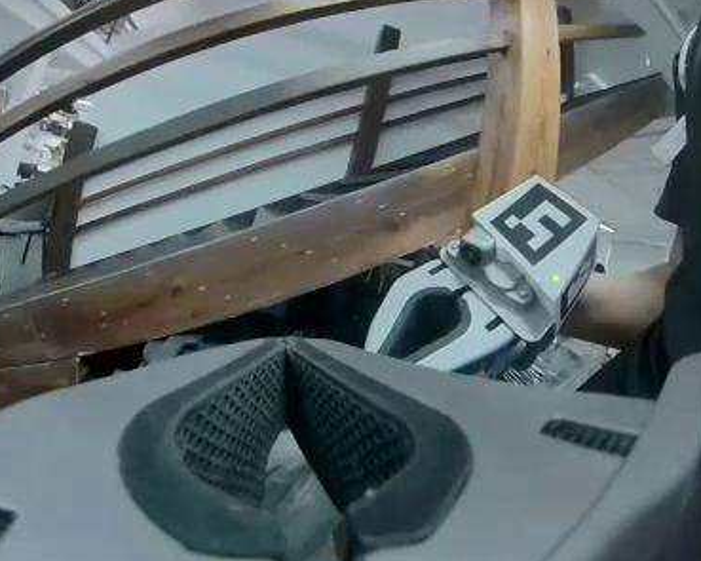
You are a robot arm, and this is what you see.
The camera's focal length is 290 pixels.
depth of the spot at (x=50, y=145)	2.38 metres
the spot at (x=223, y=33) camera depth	0.41 metres
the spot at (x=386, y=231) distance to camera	0.75 metres
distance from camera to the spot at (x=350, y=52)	1.71 metres
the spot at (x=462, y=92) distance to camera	2.07 metres
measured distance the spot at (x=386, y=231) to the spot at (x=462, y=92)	2.11 metres
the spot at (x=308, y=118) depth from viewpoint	1.80 metres
